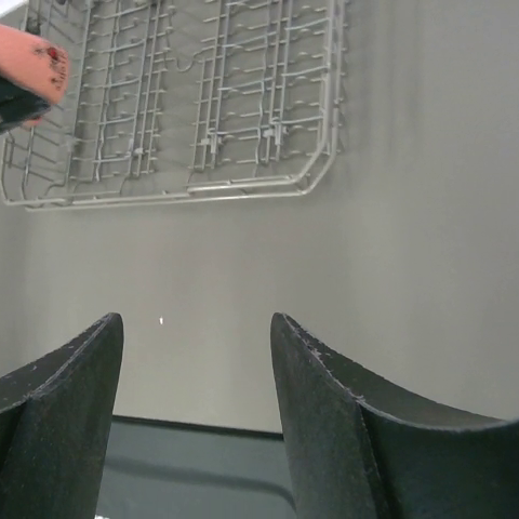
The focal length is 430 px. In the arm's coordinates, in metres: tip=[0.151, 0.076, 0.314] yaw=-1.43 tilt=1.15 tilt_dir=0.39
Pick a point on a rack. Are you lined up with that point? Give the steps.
Rack: at (186, 162)
Going straight down, the gripper lands at: (354, 341)
Offset right in the image ≈ -0.186 m
Offset up in the image ≈ 0.224 m
Image right, in the arm's axes = (cos(yaw), sin(yaw)) = (cos(-1.43), sin(-1.43)) = (0.140, -0.990)
Image up, in the arm's axes = (-sin(yaw), cos(yaw)) = (0.990, 0.140)
Move = offset right × image right + offset up × image up = -0.186 × (0.140, -0.990) + 0.224 × (0.990, 0.140) = (0.196, 0.215) m
New position = tip + move = (0.151, 0.076) + (0.196, 0.215) = (0.347, 0.291) m
Length of the move = √(0.196² + 0.215²) = 0.291 m
Lined up (within 0.02 m)? 0.291 ≥ 0.02, so no
